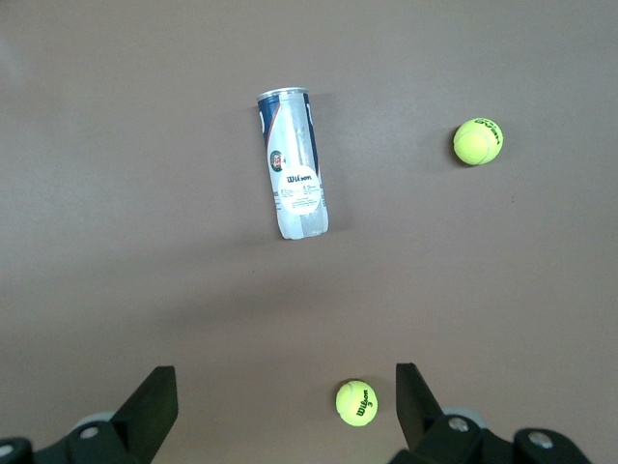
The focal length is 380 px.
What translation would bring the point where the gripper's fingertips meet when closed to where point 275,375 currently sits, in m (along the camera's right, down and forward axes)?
(-0.051, 0.187, 0.485)

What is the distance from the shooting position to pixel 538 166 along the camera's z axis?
58.0cm

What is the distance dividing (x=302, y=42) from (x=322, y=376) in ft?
1.791

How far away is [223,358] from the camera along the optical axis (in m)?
0.648

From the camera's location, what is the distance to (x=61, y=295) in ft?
2.097

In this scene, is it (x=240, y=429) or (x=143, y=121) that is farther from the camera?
(x=240, y=429)

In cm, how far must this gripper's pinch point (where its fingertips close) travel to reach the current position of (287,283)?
46.1

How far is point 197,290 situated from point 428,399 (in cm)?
56.2

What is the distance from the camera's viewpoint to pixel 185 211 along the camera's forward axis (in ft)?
2.002

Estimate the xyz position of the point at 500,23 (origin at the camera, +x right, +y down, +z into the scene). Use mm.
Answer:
(282, -313, 551)

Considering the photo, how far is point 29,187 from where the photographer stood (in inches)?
24.08

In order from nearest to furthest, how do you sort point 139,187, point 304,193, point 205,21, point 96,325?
point 304,193 → point 205,21 → point 139,187 → point 96,325

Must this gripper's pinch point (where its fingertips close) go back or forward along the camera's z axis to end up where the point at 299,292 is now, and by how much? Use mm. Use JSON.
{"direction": "forward", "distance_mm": 461}

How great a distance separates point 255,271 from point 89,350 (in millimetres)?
333

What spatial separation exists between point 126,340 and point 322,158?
461 millimetres

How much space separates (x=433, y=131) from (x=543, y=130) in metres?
0.169

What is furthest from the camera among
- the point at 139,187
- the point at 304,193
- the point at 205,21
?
the point at 139,187

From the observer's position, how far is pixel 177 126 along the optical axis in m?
0.589

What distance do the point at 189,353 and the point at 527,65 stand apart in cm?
71.5

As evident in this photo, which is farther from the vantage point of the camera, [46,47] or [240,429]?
[240,429]

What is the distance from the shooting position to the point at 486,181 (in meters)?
0.587

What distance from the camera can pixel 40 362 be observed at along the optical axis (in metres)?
0.660

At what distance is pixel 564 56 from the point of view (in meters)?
0.554

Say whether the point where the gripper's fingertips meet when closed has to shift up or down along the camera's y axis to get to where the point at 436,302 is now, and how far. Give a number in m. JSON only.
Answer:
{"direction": "down", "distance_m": 0.054}

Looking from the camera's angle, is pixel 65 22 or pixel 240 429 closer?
pixel 65 22

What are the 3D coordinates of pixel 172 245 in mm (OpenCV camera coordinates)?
(-231, 19, 620)

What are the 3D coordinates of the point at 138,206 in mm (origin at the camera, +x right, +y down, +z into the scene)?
(-283, -45, 611)
